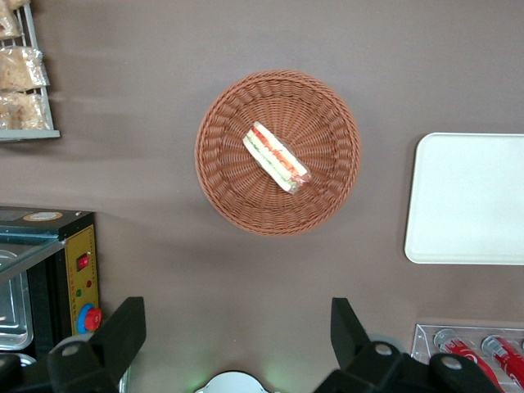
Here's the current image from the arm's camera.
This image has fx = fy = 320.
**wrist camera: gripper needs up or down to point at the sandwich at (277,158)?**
Up.

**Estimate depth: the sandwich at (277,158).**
523 millimetres.

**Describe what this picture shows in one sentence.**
A wrapped sandwich sits in a brown wicker basket on a grey surface, with a white tray, red cans, a black and yellow appliance and a rack of bagged food around it, and dark gripper fingers at the bottom edge.

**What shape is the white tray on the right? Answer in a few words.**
Rectangular with rounded corners

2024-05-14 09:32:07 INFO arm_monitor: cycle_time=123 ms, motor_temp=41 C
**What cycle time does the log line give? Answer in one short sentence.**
The cycle time is 123 ms.

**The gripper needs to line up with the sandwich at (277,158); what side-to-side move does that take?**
Right 37 millimetres.

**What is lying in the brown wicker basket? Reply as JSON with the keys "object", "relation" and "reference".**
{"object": "sandwich", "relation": "in", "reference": "brown wicker basket"}

